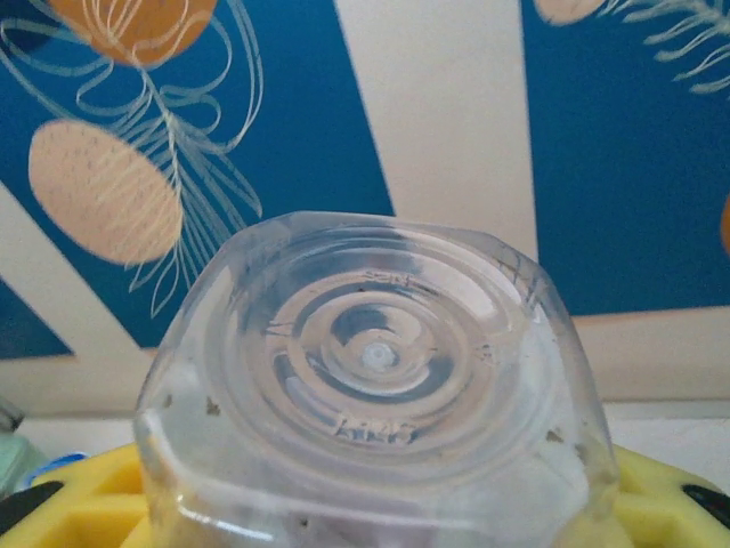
Looking at this photo, what's the depth of the surface at <87, 275>? Roughly 55.7 cm
Estimate depth: the surface at <720, 330>. Roughly 44.3 cm
Estimate the distance from the camera to the surface at <683, 40>. Roughly 29.8 cm
Of the surface at <649, 30> and the surface at <191, 206>, which lies nearer to the camera? The surface at <649, 30>
